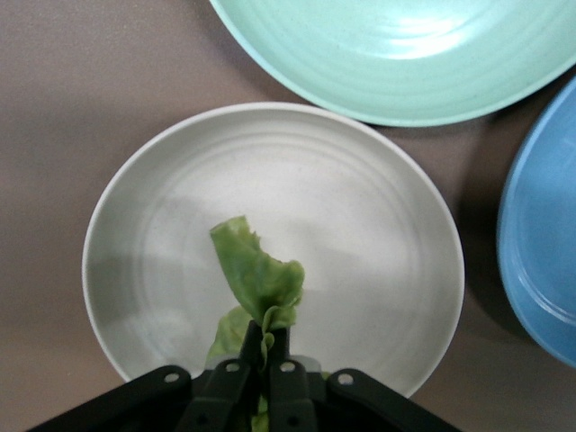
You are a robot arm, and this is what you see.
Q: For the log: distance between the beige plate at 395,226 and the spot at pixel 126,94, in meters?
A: That's roughly 0.153 meters.
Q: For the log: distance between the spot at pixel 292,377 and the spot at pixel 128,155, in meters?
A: That's roughly 0.142 meters.
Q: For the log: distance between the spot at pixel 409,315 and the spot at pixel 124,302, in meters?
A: That's roughly 0.158 meters.
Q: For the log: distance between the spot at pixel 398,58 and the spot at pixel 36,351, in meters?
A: That's roughly 0.271 meters.
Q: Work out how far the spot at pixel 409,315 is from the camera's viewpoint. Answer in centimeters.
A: Approximately 19.4 centimeters.
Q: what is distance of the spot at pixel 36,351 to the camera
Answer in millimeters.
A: Maybe 221 millimeters.
